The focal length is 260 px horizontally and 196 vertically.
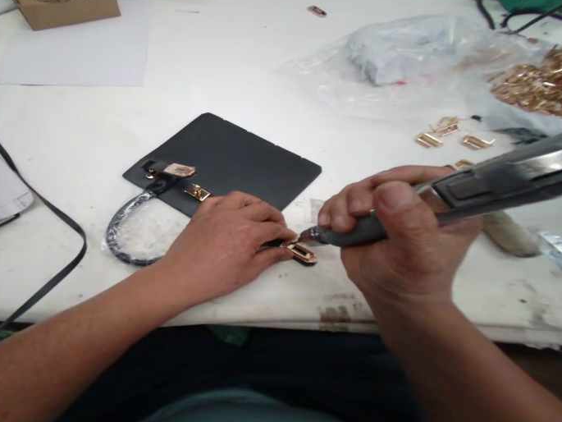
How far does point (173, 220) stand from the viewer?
0.275 meters

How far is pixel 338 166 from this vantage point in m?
0.348

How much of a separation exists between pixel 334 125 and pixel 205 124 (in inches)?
7.00

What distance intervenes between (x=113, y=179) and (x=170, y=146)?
0.092 m

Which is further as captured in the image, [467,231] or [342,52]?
[342,52]

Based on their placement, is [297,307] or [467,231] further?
[297,307]

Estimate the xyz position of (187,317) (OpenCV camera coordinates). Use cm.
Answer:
(-8.9, 13.4, 24.1)

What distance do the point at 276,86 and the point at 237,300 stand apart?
1.236 ft

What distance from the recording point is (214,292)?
20.2 centimetres

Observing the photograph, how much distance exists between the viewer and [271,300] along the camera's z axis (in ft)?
0.895

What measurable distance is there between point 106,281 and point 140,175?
6.27 inches

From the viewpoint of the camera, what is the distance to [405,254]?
0.561 ft

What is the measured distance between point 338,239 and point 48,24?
0.601 meters

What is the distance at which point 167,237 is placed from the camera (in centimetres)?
26.6

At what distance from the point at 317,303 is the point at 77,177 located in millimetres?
327

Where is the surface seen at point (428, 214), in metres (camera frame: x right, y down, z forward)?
(0.072, 0.001, 0.160)

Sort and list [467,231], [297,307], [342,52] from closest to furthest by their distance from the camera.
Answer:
[467,231] → [297,307] → [342,52]

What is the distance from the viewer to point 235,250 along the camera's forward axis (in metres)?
0.207

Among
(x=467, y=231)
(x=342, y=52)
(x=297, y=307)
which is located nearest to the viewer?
(x=467, y=231)

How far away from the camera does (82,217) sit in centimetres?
24.9

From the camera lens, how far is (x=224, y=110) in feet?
1.109

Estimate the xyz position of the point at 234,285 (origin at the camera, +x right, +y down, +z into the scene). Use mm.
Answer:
(-39, 79, 214)
